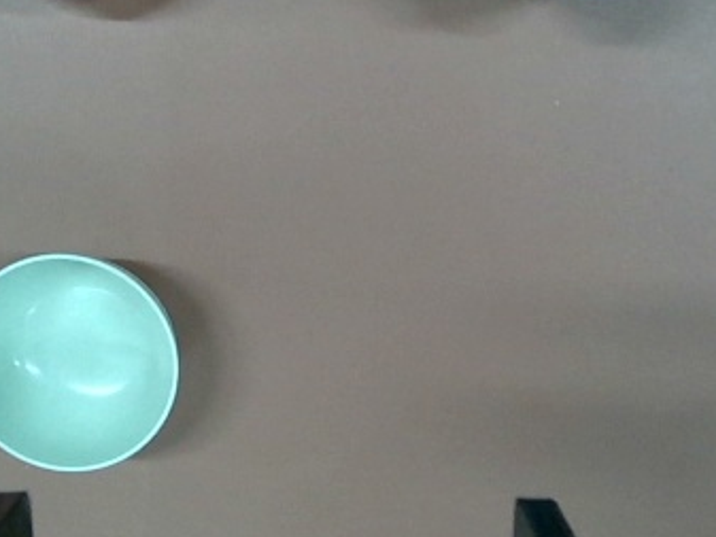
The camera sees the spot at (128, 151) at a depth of 52 cm.
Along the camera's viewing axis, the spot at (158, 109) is 51 cm out.
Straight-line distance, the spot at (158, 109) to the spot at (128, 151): 3 cm.
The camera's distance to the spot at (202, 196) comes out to 52 cm.
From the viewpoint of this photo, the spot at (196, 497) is 56 cm away.
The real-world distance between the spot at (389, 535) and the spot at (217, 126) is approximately 30 cm.
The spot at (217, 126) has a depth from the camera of 51 cm.
